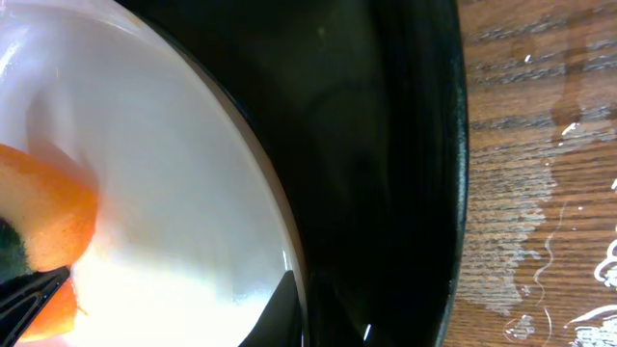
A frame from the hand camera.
please estimate depth for the surface at (564, 116)
(in centimeters) Digits only. -> 6.7
When you look at this photo, can you tell me which of the two, the surface at (152, 137) or the surface at (423, 167), is positioned farther away from the camera that took it? -> surface at (152, 137)
depth check: the surface at (68, 58) beyond the surface at (553, 256)? -> Yes.
What's the length of the vector from the surface at (423, 167) to the surface at (22, 198) (centimeters)? Digits only. -> 12.9
From the camera's viewpoint, is the surface at (22, 198) closer in than the surface at (168, 304)? -> Yes.
How far does the surface at (564, 116) sit from the surface at (68, 58) (centimeters)? Digits only. -> 15.1
